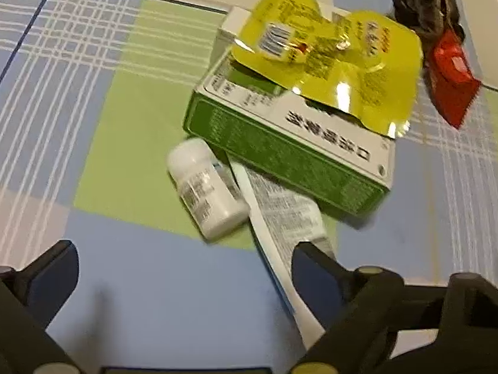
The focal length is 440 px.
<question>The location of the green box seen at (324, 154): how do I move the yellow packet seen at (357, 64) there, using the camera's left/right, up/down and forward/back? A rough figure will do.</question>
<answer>Left: 3 cm / down: 5 cm / back: 2 cm</answer>
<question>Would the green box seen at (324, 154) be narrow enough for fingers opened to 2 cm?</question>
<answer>Nope</answer>
